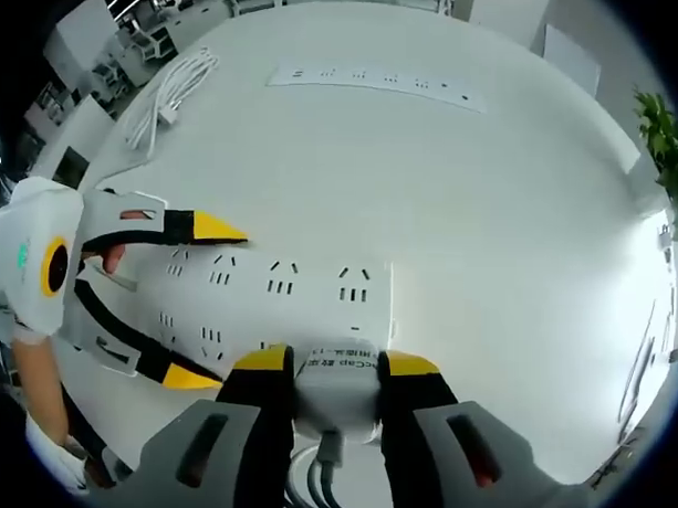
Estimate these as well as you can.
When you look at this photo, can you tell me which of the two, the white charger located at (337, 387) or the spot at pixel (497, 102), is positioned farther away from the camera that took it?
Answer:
The spot at pixel (497, 102)
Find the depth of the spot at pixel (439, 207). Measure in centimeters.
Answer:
About 18.3 cm
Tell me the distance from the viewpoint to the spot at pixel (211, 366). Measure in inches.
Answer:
About 5.2 in
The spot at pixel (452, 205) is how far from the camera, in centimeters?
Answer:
About 18.3 cm
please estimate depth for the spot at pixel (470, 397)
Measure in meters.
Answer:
About 0.139 m
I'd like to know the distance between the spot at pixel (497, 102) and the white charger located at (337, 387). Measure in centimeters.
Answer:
About 38.8 cm
